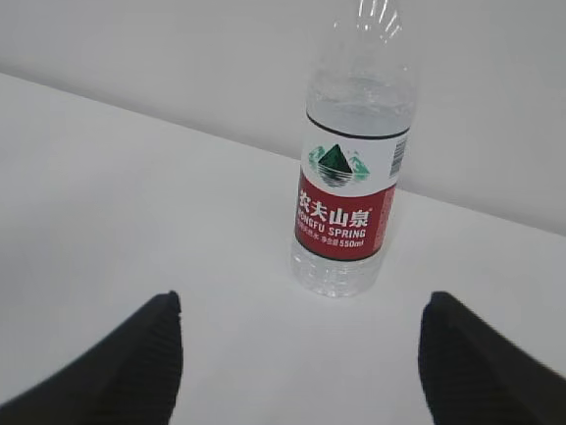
The lateral offset of the red label from the gripper fingertips is 2.8cm right.
From the hand's current position, the bottle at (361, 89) is to the right.
